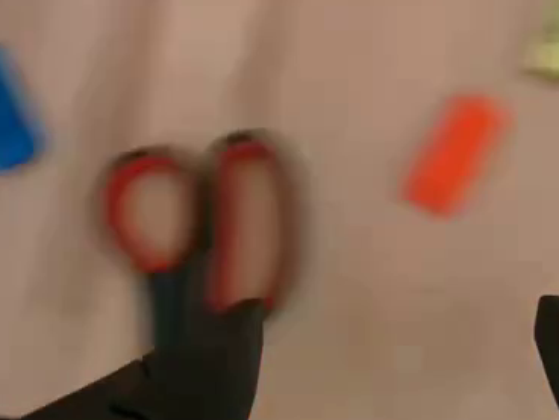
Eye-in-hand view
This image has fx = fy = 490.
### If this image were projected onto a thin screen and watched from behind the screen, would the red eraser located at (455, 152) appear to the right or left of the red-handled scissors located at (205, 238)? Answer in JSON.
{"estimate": "left"}

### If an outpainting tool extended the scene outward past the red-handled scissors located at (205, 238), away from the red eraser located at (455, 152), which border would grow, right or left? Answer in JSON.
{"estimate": "left"}

